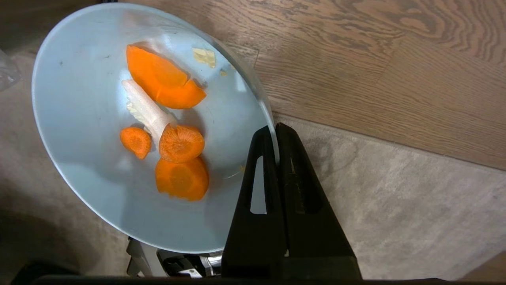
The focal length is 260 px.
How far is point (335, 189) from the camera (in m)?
0.853
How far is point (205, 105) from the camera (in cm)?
14.0
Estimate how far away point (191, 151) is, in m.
0.141
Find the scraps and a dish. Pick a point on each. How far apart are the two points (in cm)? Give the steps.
Scraps: at (174, 131), depth ≈ 13.9 cm
Dish: at (91, 158), depth ≈ 13.9 cm
Offset across the image ≈ 4.8 cm
Depth offset = 13.9 - 13.9 = 0.0 cm
Total distance = √(offset across the image² + depth offset²) = √(4.8² + 0.0²) = 4.8 cm
